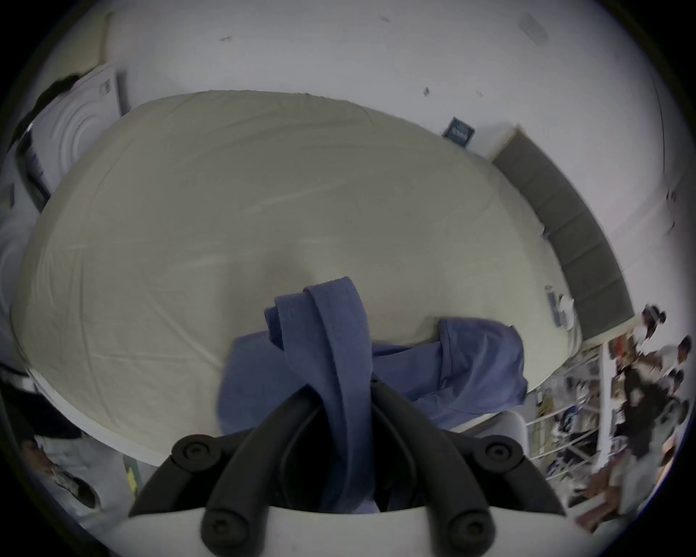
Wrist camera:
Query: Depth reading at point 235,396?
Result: ~17.0 centimeters.
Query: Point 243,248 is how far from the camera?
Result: ~24.0 centimeters.
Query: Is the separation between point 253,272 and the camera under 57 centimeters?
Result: Yes.
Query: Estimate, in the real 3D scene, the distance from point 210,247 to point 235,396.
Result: ~18.2 centimeters.
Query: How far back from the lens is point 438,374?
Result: ~22.3 centimeters.
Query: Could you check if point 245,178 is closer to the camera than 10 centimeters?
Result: No.
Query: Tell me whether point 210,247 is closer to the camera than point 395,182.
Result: Yes.
